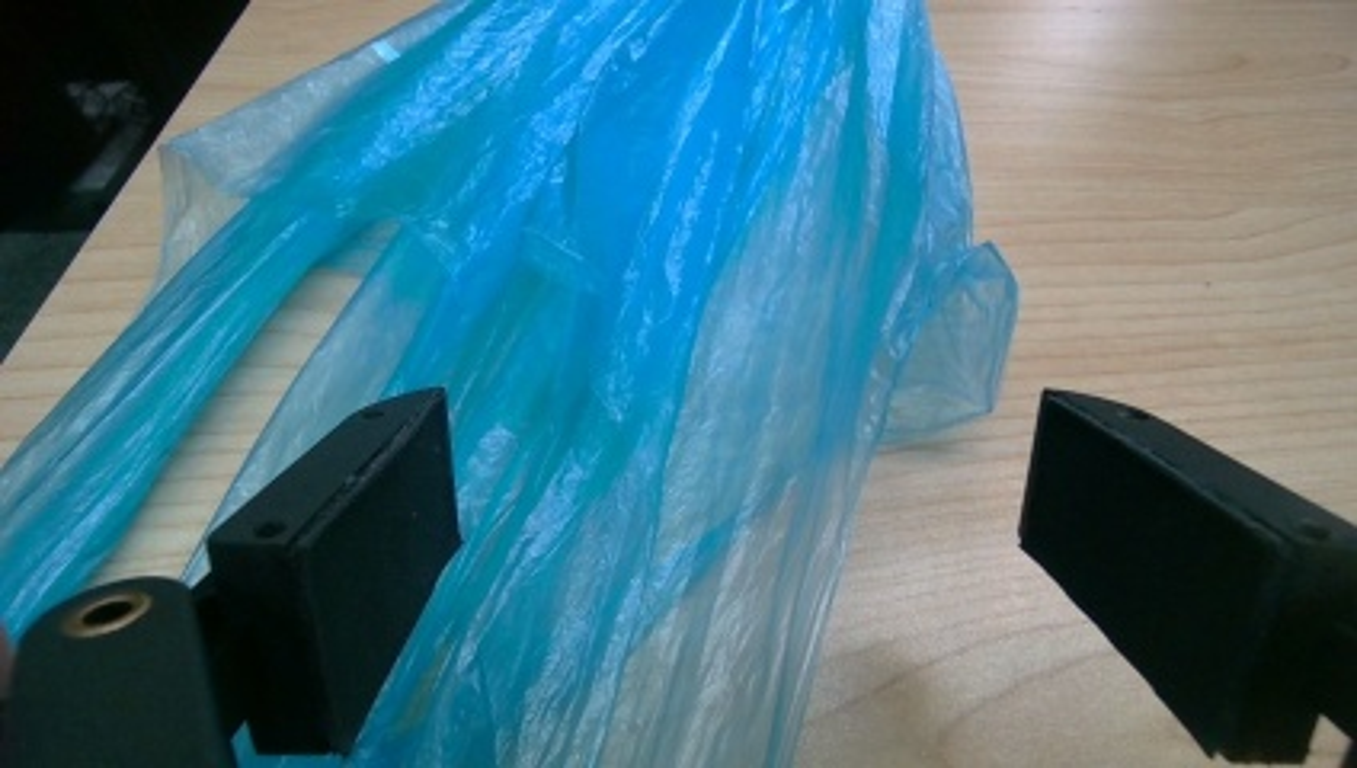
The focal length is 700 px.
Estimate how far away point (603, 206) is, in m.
0.173
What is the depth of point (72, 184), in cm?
116.2
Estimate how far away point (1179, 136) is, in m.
0.230
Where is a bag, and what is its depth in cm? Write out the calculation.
Position in the image: (641, 369)
Edge pixels: (78, 384), (996, 384)
Span in pixels = 996 − 78 = 918 px
Real span ≈ 19.1 cm
Distance = focal length × real span / span in pixels = 700 × 19.1 / 918 = 14.6 cm
